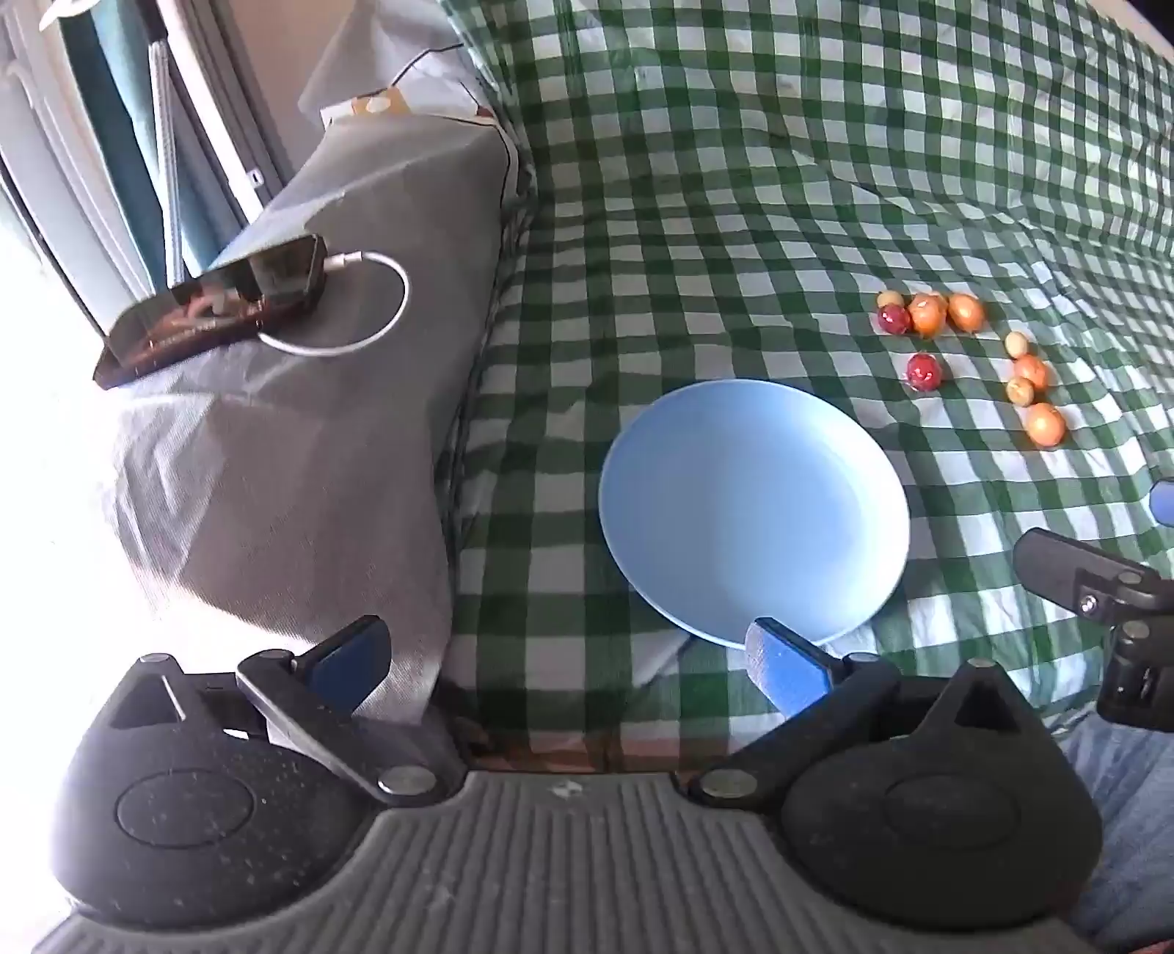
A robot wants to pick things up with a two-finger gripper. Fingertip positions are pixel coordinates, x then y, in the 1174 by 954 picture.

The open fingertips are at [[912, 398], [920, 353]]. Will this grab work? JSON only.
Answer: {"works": true}

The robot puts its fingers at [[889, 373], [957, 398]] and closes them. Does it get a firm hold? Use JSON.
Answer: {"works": false, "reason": "slips"}

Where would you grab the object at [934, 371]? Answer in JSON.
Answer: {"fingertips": [[900, 357], [946, 393]]}

